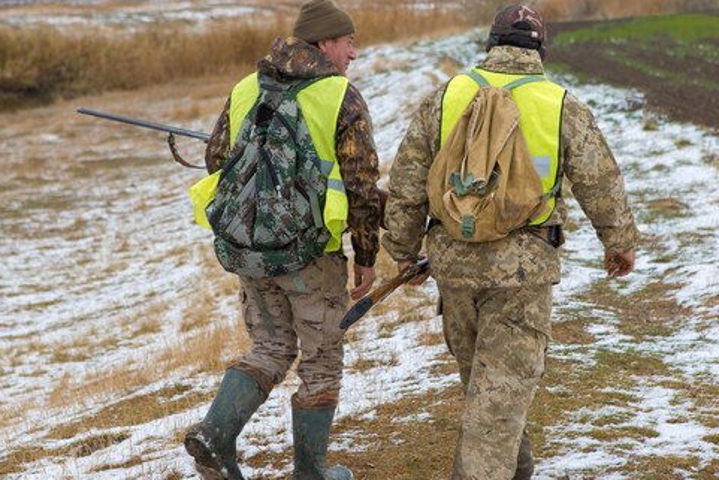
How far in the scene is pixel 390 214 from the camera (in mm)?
4119

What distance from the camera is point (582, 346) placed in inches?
270

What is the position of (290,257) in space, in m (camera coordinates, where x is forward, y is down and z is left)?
(4.27, 0.08, 0.30)

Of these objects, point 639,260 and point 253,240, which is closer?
point 253,240

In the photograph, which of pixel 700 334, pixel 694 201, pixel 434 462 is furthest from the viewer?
pixel 694 201

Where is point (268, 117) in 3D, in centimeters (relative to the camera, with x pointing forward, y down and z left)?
(432, -54, 40)

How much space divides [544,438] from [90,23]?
43362 millimetres

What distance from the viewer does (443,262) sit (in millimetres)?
3966

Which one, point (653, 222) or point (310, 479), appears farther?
point (653, 222)

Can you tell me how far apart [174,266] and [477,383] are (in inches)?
391

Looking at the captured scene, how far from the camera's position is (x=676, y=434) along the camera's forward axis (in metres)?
5.18

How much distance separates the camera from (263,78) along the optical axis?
4377 millimetres

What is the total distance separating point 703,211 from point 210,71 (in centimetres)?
2755

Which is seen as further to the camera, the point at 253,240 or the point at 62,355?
the point at 62,355

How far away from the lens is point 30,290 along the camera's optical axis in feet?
43.7

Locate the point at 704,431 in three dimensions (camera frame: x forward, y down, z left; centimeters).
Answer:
(519, 102, -184)

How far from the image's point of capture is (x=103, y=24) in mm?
45223

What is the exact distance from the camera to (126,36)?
127ft

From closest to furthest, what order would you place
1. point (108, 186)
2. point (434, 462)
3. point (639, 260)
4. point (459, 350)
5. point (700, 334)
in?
1. point (459, 350)
2. point (434, 462)
3. point (700, 334)
4. point (639, 260)
5. point (108, 186)

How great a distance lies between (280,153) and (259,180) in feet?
0.49

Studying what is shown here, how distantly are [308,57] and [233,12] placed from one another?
53.5 meters

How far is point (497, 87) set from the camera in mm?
3851

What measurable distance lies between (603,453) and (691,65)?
2083cm
